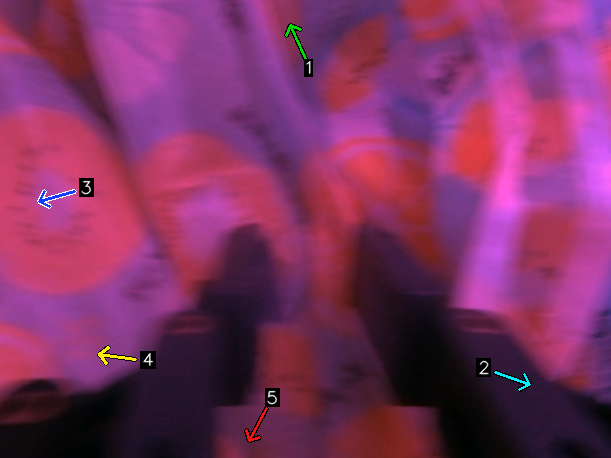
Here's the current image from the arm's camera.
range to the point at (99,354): 0.109 meters.
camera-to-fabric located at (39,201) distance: 0.112 meters.
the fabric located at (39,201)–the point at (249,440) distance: 0.088 meters.
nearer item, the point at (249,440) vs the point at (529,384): The point at (529,384).
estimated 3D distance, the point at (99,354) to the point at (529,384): 0.100 meters.
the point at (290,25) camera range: 0.120 meters.
